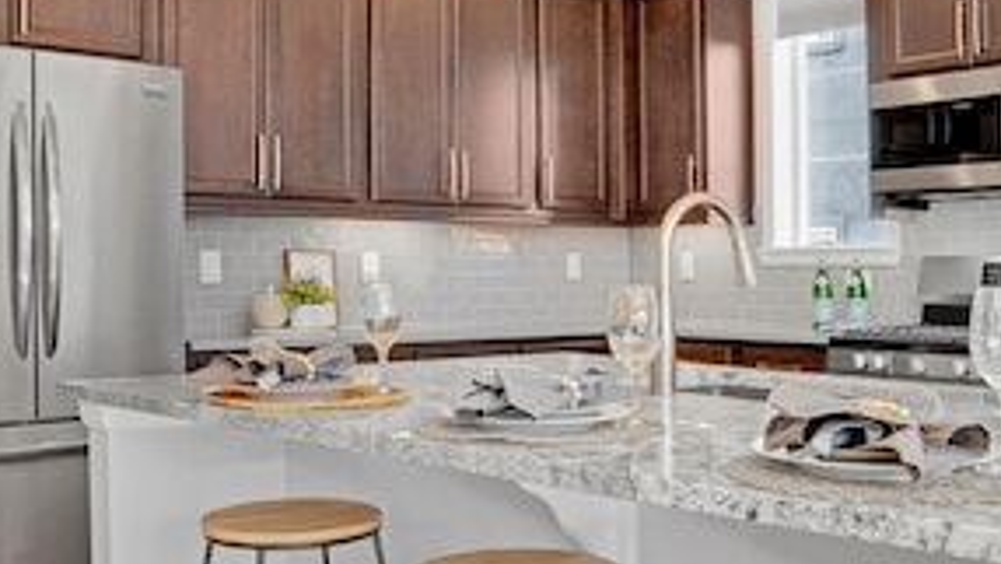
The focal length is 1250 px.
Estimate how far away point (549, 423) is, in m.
1.715
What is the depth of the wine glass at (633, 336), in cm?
192.5
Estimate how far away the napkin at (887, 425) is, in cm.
131.5
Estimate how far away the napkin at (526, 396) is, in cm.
176.2
